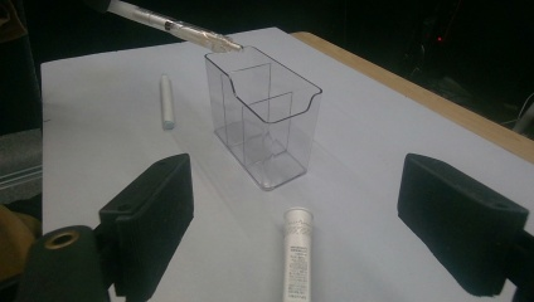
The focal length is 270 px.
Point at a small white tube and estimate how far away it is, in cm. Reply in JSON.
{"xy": [299, 217], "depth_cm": 23.2}
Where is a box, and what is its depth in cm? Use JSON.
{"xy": [266, 100], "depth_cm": 26.8}
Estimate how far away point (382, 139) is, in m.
0.363
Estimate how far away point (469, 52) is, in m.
1.684
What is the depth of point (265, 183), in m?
0.282
